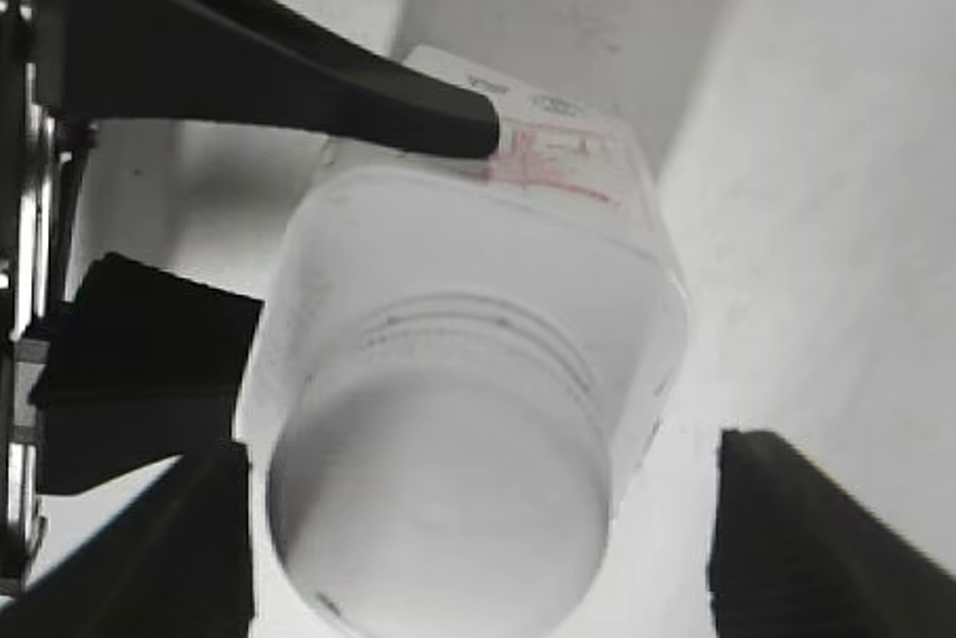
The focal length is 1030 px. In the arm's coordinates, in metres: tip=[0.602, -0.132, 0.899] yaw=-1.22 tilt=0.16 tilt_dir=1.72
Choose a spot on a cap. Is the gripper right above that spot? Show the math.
Cap: pixel (441, 525)
Where the gripper would land: (483, 511)
Error right in the image ≈ -0.004 m
Error up in the image ≈ 0.000 m
Image right, in the arm's axes = (cos(yaw), sin(yaw)) = (cos(-1.22), sin(-1.22)) = (0.344, -0.939)
Image up, in the arm's axes = (-sin(yaw), cos(yaw)) = (0.939, 0.344)
Move = error right × image right + error up × image up = -0.004 × (0.344, -0.939) + 0.000 × (0.939, 0.344) = (-0.001, 0.004) m
Goal = tip + move = (0.602, -0.132) + (-0.001, 0.004) = (0.601, -0.128) m
Length of the move = √((-0.001)² + 0.004²) = 0.004 m
Lined up (within 0.02 m)? 0.004 < 0.02, so yes
